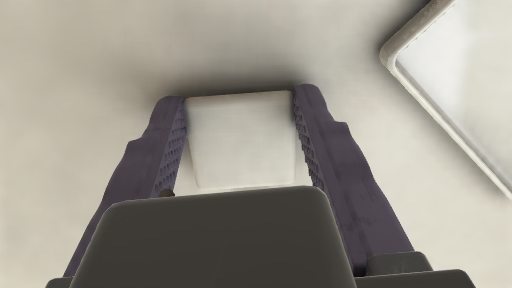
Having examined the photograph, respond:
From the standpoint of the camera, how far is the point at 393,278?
62 mm

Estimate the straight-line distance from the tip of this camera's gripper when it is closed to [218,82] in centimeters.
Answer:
1.5

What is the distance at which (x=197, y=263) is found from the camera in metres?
0.041

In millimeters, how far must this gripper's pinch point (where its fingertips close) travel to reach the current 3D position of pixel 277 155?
29

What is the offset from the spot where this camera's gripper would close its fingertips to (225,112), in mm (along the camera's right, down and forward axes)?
(-6, 3, -8)

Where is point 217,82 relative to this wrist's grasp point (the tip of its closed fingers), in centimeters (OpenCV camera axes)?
(-1.0, -1.1, 0.2)

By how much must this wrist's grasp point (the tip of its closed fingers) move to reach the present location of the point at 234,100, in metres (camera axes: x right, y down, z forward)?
(-0.002, -0.002, -0.009)

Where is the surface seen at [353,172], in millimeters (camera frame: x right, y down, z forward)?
(28, 8, 105)

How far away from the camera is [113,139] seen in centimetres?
18.3

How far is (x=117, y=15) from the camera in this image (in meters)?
0.152

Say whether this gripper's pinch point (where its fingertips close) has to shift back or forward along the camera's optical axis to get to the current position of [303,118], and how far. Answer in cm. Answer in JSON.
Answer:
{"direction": "back", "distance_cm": 3.0}

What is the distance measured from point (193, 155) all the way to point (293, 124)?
4.8 centimetres

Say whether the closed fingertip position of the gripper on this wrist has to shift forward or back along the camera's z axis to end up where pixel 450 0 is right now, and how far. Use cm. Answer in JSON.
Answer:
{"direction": "back", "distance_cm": 2.6}

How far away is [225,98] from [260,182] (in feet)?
0.154

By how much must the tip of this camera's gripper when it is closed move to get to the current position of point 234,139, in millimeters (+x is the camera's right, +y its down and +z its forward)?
(-2, 15, -1)

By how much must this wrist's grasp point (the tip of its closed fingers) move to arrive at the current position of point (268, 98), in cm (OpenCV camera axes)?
(1.3, -0.3, -0.9)

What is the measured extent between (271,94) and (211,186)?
0.055 metres

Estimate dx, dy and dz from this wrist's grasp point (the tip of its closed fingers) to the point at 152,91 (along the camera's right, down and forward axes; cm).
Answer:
(-4.0, -0.7, 0.3)

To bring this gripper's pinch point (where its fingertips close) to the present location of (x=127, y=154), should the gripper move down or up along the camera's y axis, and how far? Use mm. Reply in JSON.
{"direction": "down", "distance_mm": 20}

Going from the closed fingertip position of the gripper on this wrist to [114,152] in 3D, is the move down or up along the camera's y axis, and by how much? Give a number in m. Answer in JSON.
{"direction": "down", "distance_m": 0.021}
